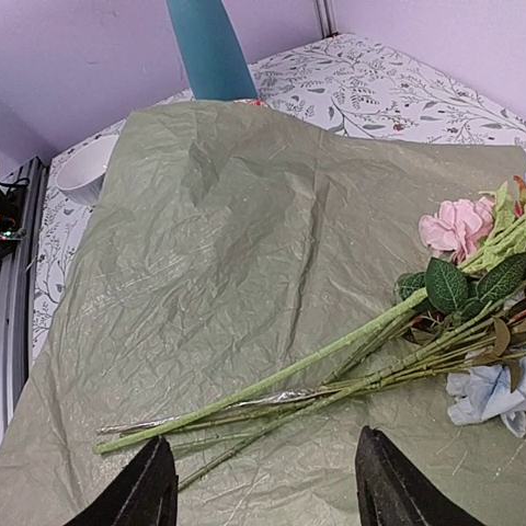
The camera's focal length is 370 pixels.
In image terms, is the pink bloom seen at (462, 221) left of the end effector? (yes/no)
no

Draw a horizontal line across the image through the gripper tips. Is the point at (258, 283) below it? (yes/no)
No.

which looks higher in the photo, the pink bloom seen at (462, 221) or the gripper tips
In the photo, the pink bloom seen at (462, 221) appears higher than the gripper tips.

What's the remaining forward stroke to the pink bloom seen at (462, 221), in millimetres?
The pink bloom seen at (462, 221): 185 millimeters.

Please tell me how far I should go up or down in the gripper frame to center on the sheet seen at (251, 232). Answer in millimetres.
Shift 41 millimeters down.

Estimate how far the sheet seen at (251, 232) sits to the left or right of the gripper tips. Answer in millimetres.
That's 10 millimeters to the left.

